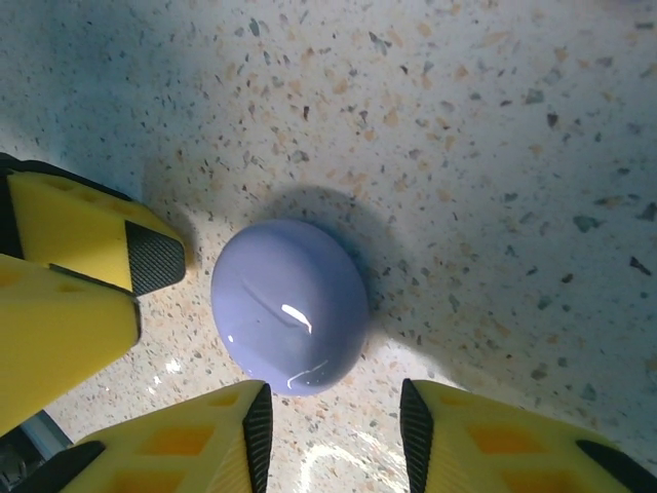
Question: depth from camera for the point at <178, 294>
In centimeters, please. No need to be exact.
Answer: 16 centimeters

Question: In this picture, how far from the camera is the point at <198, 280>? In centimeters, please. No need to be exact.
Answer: 15 centimeters

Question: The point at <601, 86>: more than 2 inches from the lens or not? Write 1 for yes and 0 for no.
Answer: 1

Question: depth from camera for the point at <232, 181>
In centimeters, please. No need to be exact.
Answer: 13 centimeters

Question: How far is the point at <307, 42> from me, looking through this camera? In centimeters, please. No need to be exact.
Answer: 10 centimeters

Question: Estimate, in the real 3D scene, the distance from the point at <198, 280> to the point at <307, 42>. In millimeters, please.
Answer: 91 millimeters

